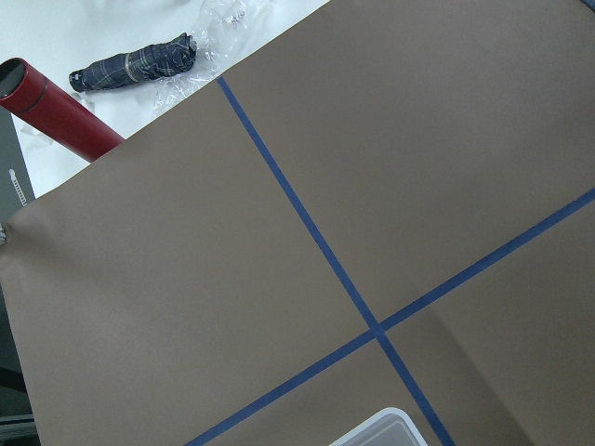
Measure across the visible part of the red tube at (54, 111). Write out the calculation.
Real span ≈ 5.9 cm
Edges: (40, 130), (67, 95)
Span in the image = √((67 − 40)² + (130 − 95)²) = 44 px
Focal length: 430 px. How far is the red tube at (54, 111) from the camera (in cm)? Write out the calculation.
Distance = focal length × real span ÷ span in the image = 430 × 5.9 ÷ 44 = 57.7 cm
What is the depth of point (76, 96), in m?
0.801
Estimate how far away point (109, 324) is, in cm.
51.9
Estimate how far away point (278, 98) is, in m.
0.557
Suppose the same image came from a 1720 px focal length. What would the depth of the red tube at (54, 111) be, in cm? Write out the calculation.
Distance = focal length × real span ÷ span in the image = 1720 × 5.9 ÷ 44 = 230.6 cm
